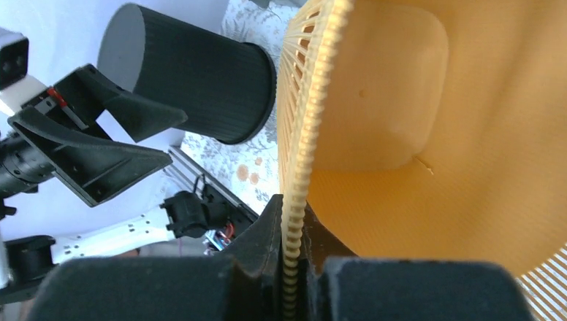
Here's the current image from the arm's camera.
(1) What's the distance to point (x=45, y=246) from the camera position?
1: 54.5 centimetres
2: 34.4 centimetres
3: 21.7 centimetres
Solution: 1: 54.5 centimetres
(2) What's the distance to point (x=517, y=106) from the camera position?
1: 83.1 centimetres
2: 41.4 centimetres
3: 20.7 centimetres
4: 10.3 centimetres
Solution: 3: 20.7 centimetres
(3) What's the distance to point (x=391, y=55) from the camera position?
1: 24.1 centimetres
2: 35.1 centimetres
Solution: 1: 24.1 centimetres
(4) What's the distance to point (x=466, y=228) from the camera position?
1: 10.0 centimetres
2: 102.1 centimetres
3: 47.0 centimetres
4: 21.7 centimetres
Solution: 4: 21.7 centimetres
